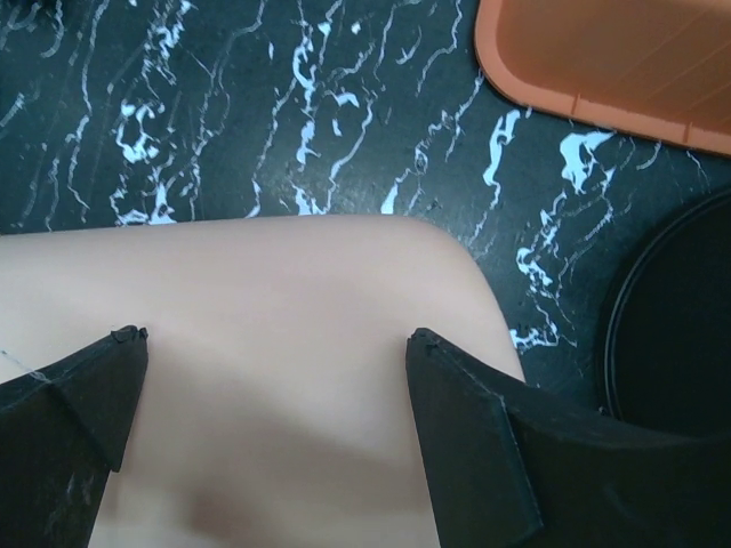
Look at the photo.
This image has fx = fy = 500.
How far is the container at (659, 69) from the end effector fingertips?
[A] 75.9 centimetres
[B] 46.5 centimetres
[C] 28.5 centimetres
C
